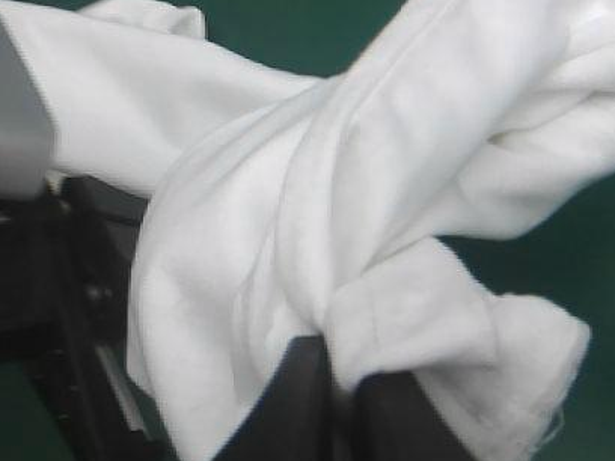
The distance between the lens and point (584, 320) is 26.4 centimetres.
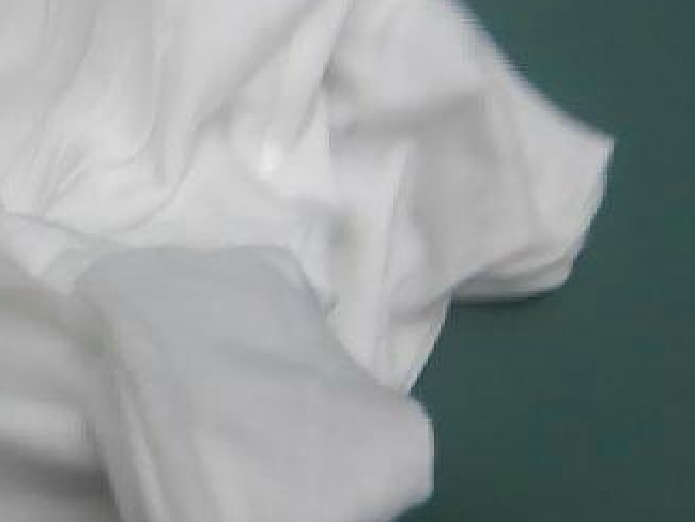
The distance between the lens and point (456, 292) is 27.0 centimetres.
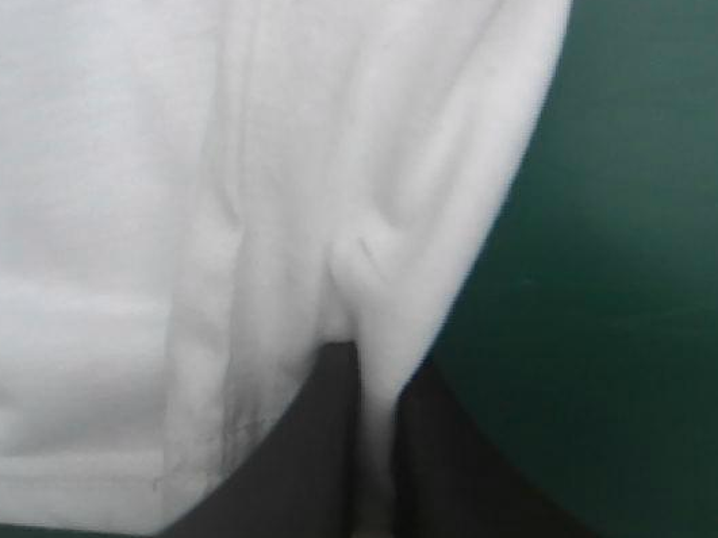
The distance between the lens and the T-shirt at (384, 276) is 10.8 centimetres.
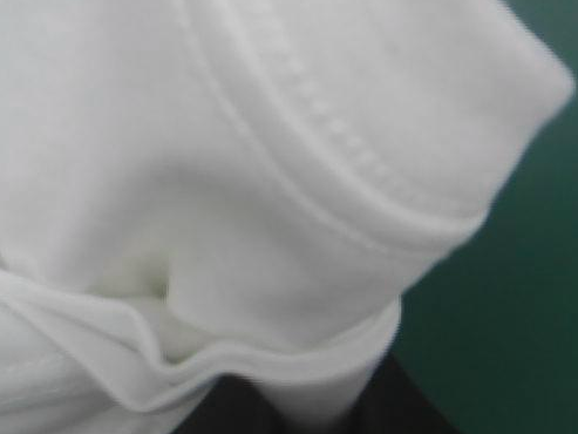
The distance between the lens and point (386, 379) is 9.3 centimetres.
